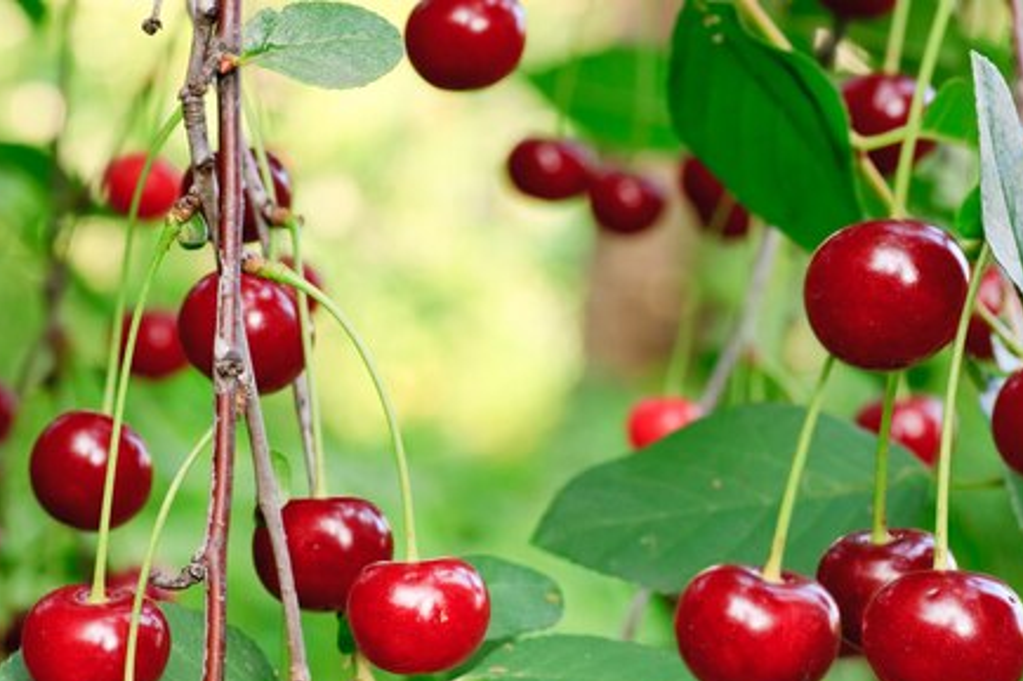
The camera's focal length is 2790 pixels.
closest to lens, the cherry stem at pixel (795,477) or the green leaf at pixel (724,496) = the cherry stem
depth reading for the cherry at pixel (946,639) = 308 mm
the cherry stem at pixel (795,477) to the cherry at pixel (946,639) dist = 31 mm
